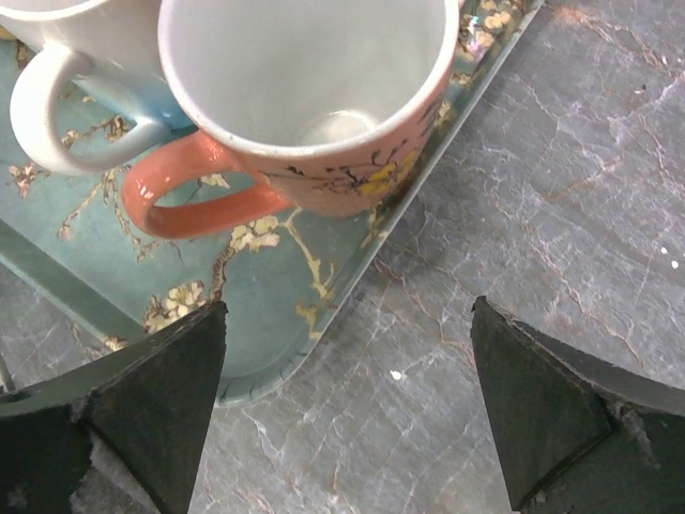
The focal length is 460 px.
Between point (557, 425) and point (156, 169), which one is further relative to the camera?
point (156, 169)

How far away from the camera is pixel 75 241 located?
0.23 m

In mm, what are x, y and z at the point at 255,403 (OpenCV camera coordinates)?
(-39, 66, 209)

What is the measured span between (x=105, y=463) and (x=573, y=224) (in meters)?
0.20

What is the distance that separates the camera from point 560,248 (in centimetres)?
20.7

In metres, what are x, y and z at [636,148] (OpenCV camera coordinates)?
(0.138, -0.051, 0.213)

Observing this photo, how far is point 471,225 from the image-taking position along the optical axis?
215 mm

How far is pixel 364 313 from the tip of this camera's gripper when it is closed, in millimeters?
63

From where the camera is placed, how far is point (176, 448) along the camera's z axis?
10.8cm

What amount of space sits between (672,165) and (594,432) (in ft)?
0.62

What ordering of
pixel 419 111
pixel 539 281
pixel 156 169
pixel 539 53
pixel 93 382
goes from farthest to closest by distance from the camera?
pixel 539 53, pixel 539 281, pixel 156 169, pixel 419 111, pixel 93 382

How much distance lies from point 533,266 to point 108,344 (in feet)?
0.63

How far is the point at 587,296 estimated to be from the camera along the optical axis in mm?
201

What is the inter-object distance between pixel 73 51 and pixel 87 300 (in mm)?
110

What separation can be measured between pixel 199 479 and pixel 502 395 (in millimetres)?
149

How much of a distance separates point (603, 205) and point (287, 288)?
0.493 feet

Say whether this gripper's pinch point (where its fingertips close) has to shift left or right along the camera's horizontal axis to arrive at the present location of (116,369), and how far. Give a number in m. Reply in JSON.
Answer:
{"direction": "left", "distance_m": 0.046}

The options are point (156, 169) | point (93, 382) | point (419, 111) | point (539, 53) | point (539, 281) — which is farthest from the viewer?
point (539, 53)

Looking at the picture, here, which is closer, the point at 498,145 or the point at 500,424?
the point at 500,424

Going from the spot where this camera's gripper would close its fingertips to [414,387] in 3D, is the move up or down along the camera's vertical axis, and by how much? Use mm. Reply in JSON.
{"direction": "down", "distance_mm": 40}

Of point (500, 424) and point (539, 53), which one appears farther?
point (539, 53)

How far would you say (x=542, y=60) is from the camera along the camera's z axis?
228 mm

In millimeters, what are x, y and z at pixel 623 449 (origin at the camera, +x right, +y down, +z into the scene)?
(41, 28, 65)

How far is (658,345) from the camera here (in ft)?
0.63

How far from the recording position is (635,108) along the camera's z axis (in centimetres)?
21.7

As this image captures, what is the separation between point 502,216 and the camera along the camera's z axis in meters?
0.21

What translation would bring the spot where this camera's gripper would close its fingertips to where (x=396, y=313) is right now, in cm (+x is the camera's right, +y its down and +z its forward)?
(2.3, 0.8, 6.0)
